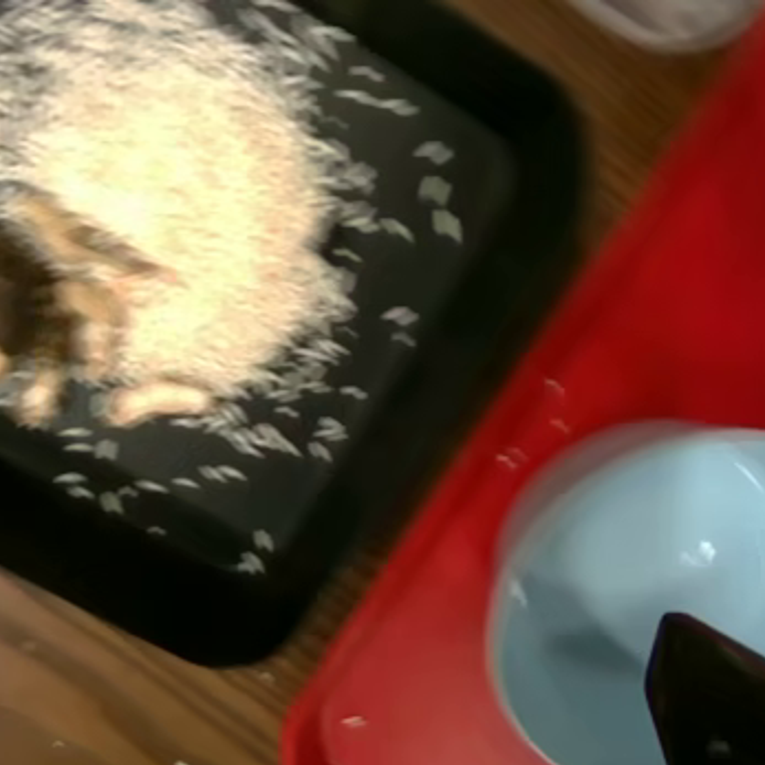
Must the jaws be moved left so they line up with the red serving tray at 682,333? no
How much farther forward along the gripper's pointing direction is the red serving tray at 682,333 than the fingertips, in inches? About 5.4 inches.
